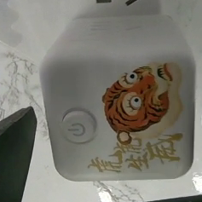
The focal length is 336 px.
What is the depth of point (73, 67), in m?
0.117
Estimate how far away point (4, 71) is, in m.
0.242
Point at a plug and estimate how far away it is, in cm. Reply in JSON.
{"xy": [100, 60], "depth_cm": 11.6}
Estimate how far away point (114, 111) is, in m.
0.122
